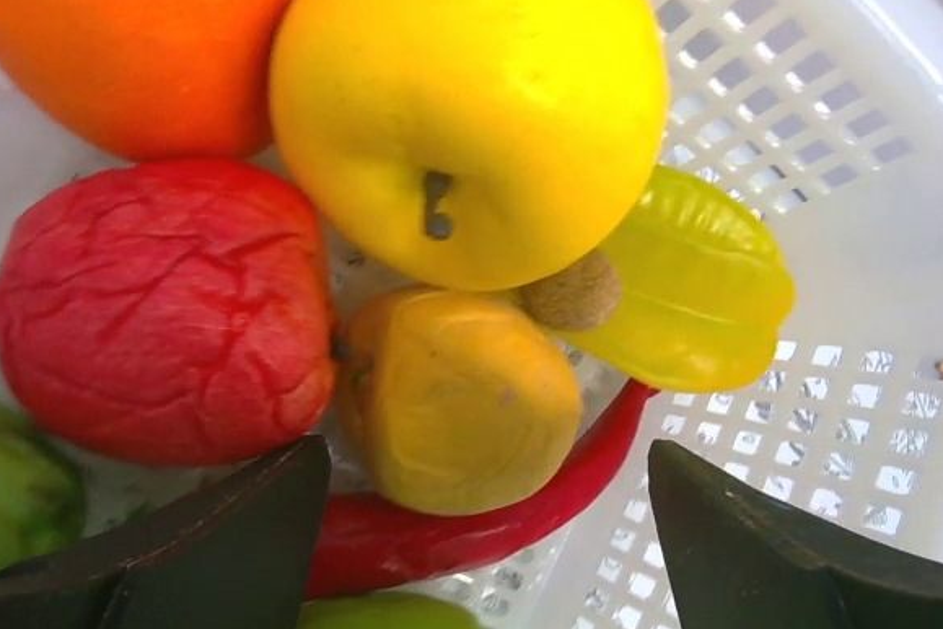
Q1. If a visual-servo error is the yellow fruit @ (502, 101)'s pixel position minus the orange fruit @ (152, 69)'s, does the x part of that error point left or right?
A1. right

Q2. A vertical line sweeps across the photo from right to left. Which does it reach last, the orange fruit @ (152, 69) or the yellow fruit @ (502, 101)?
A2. the orange fruit

